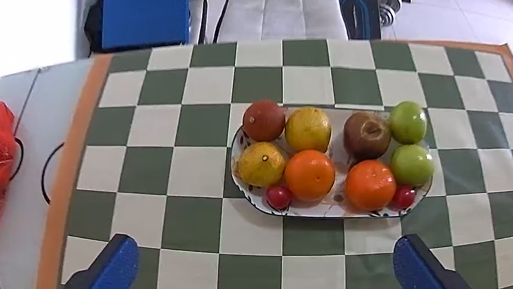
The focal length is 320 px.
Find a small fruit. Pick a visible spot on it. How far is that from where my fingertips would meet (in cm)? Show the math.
Where the fingertips would meet: at (262, 227), depth ≈ 13.1 cm
Small fruit: at (371, 184), depth ≈ 35.7 cm
Ahead = object depth - fingertip depth = 35.7 - 13.1 = 22.6 cm
Right of the fingertips ≈ 12.8 cm
Down from the fingertips ≈ 1.2 cm
Straight-line distance = sqrt(ahead^2 + right^2 + down^2) = sqrt(22.6^2 + 12.8^2 + 1.2^2) = 26.0 cm
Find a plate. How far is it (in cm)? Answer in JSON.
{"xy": [334, 204], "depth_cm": 39.3}
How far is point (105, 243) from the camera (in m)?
0.390
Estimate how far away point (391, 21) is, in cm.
147.8
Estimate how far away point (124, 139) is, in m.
0.464
